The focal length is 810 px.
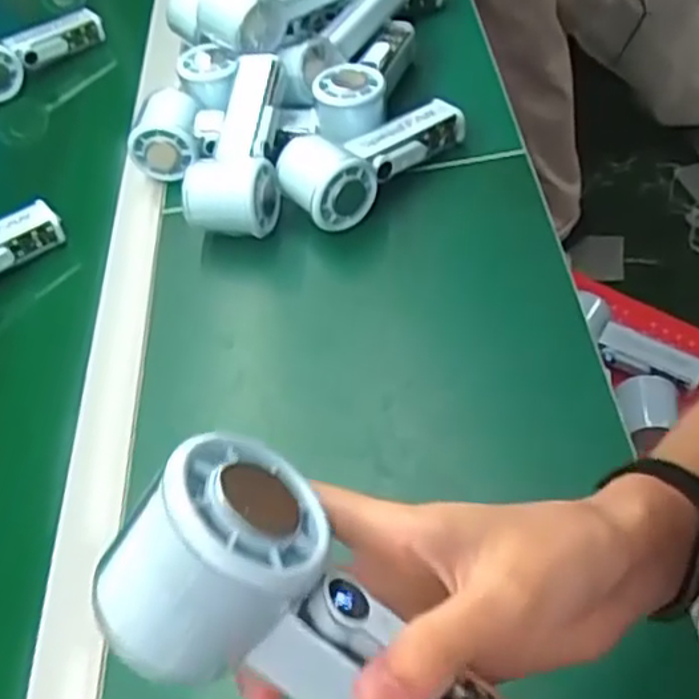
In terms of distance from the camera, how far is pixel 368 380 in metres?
0.525

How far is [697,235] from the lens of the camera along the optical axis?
1.584 m

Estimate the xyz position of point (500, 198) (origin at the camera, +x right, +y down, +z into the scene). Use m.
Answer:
(0.115, -0.115, 0.615)

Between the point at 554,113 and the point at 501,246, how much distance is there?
34.17 inches

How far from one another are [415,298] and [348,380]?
8.3 centimetres

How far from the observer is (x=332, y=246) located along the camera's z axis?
0.601 meters

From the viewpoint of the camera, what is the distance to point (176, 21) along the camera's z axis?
73.8 centimetres

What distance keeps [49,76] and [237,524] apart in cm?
77.7

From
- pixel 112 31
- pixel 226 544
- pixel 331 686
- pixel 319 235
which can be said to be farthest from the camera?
pixel 112 31

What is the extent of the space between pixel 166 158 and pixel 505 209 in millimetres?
281

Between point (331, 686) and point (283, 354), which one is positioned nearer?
point (331, 686)

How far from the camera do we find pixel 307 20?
0.726 m

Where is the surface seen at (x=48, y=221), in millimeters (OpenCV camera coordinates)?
(-246, -105, 652)

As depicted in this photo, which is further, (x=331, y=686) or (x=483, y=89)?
(x=483, y=89)

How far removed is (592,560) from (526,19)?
1144 millimetres

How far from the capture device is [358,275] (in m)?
0.578

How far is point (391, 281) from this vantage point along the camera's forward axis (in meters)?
0.576

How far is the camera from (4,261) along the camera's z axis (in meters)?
0.643

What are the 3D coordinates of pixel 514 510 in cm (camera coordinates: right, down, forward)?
(5.6, 5.5, 28.0)

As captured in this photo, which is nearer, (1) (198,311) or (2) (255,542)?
(2) (255,542)

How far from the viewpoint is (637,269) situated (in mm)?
1532

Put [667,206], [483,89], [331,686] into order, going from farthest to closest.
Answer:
[667,206] > [483,89] > [331,686]

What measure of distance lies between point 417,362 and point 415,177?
172 millimetres
